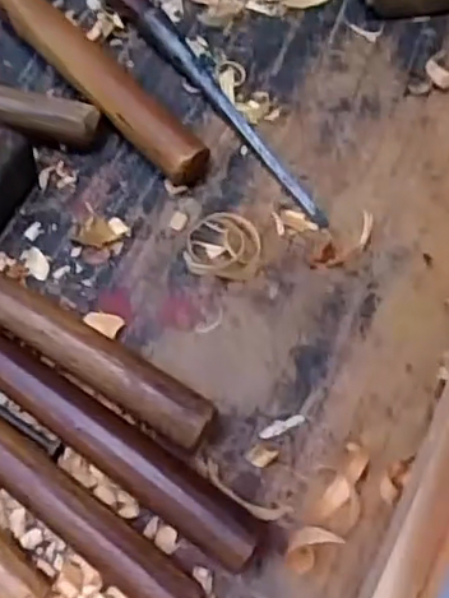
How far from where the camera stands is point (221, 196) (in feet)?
1.043

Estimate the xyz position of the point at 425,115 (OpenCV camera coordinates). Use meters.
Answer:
(0.084, -0.077, 0.343)

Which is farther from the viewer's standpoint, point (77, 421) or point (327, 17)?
point (327, 17)

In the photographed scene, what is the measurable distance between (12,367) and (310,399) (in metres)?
0.103

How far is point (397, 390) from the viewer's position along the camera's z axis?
0.293m

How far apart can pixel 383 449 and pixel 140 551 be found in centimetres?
9.1

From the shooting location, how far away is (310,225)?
0.316m

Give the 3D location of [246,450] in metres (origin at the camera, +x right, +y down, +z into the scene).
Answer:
(0.007, 0.051, 0.278)

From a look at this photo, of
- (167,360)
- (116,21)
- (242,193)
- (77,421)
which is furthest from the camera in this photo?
(116,21)

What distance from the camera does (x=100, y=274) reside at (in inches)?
11.87

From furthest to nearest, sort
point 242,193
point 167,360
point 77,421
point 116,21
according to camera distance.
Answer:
point 116,21 → point 242,193 → point 167,360 → point 77,421

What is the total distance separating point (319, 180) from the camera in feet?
1.066

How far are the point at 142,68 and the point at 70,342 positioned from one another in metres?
0.137

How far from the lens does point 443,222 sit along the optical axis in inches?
12.65

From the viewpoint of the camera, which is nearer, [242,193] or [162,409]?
[162,409]

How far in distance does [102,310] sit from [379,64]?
0.163 meters

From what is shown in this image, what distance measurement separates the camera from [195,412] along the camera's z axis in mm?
264

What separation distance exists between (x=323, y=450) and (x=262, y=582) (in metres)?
0.048

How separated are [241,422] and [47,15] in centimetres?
18.4

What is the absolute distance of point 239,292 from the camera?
11.91 inches

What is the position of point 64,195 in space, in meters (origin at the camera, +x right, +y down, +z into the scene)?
(-0.063, -0.041, 0.315)

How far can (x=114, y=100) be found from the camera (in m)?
0.315

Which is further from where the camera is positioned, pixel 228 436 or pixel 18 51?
pixel 18 51
